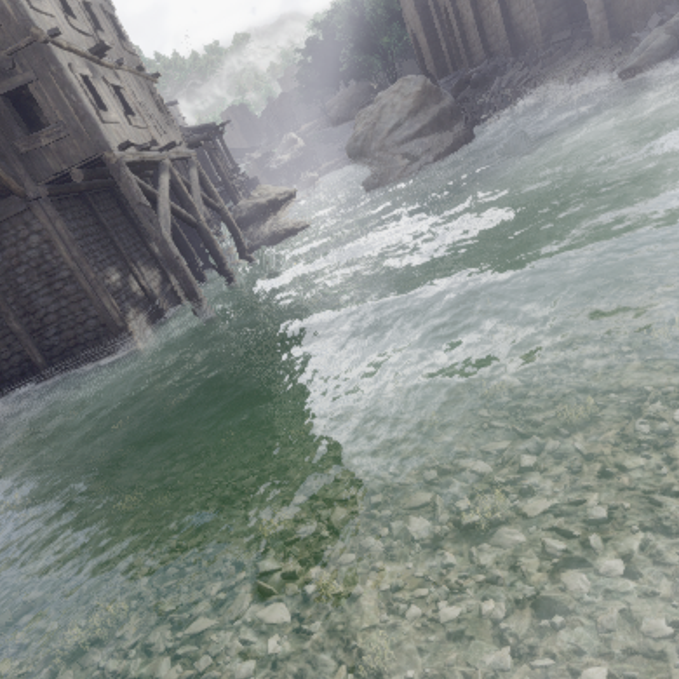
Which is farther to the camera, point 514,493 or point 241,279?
point 241,279

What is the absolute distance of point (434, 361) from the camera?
7.27 meters

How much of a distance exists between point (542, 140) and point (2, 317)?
16.5 metres

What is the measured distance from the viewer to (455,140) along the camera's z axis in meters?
27.8

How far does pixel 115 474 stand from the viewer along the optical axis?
26.2ft

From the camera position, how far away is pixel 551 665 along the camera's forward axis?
2.91m

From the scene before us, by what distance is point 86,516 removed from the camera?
23.2 feet

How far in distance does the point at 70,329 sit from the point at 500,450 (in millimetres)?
14113

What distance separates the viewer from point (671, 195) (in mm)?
9115

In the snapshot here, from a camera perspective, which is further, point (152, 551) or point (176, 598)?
point (152, 551)

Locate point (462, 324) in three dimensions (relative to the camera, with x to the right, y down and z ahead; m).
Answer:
(1.75, -0.17, 8.02)

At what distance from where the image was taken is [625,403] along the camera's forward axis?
4833mm

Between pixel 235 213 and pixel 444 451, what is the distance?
25.0 m

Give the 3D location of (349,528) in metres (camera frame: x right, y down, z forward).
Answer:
(0.09, 1.69, 4.76)

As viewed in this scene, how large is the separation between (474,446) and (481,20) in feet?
125

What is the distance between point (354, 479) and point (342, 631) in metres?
1.86

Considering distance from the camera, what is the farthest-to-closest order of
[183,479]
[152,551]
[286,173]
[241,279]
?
[286,173] → [241,279] → [183,479] → [152,551]

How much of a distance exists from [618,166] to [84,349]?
46.1 feet

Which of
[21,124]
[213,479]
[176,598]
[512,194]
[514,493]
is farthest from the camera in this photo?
[21,124]

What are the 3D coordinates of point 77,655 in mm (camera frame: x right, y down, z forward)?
(-2285, 2758, 4541)

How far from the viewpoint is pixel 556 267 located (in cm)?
832

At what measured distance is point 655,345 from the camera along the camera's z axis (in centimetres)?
547

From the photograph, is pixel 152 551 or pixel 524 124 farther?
pixel 524 124
